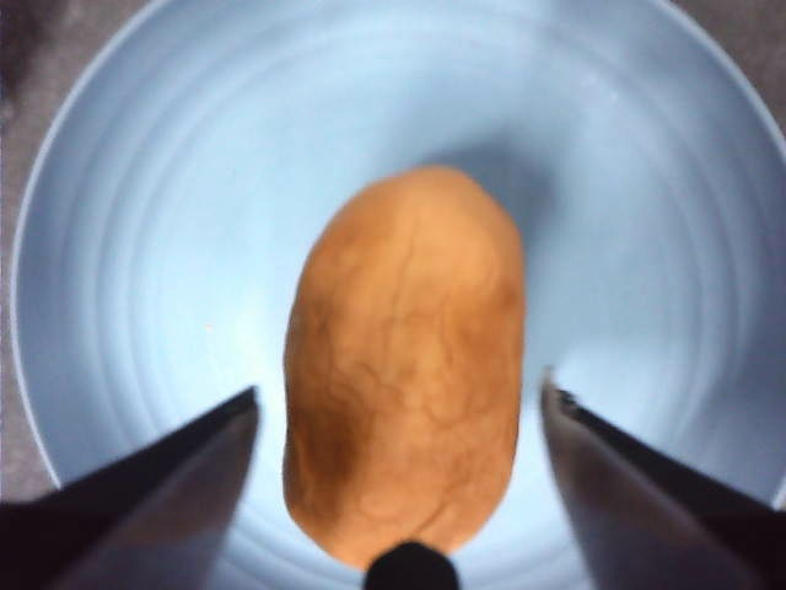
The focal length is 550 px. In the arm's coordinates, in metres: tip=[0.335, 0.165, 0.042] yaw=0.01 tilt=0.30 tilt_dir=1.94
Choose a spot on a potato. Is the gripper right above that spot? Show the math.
Potato: pixel (405, 419)
Going straight down, the gripper lands at: (402, 400)
Error right in the image ≈ 0.003 m
Error up in the image ≈ 0.004 m
Image right, in the arm's axes = (cos(yaw), sin(yaw)) = (cos(0.01), sin(0.01)) = (1.000, 0.010)
Image up, in the arm's axes = (-sin(yaw), cos(yaw)) = (-0.010, 1.000)
Move = error right × image right + error up × image up = 0.003 × (1.000, 0.010) + 0.004 × (-0.010, 1.000) = (0.003, 0.004) m
New position = tip + move = (0.335, 0.165) + (0.003, 0.004) = (0.338, 0.169) m
Distance to move = √(0.003² + 0.004²) = 0.005 m
Lined up (within 0.02 m)? 0.005 < 0.02, so yes
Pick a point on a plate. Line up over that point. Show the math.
Plate: pixel (149, 246)
Going straight down, the gripper lands at: (402, 400)
Error right in the image ≈ -0.075 m
Error up in the image ≈ 0.036 m
Image right, in the arm's axes = (cos(yaw), sin(yaw)) = (cos(0.01), sin(0.01)) = (1.000, 0.010)
Image up, in the arm's axes = (-sin(yaw), cos(yaw)) = (-0.010, 1.000)
Move = error right × image right + error up × image up = -0.075 × (1.000, 0.010) + 0.036 × (-0.010, 1.000) = (-0.075, 0.035) m
New position = tip + move = (0.335, 0.165) + (-0.075, 0.035) = (0.260, 0.200) m
Distance to move = √((-0.075)² + 0.035²) = 0.083 m
Lined up already (within 0.02 m)? 0.083 ≥ 0.02, so no
